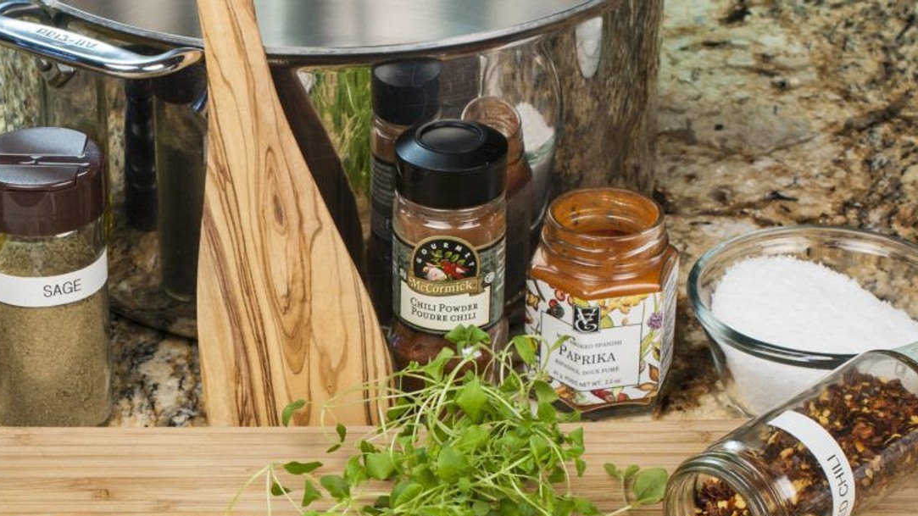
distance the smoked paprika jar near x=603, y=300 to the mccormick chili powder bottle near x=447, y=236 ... 6.7 cm.
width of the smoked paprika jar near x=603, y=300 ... 5.8 cm.
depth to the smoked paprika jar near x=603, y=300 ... 91.5 cm.
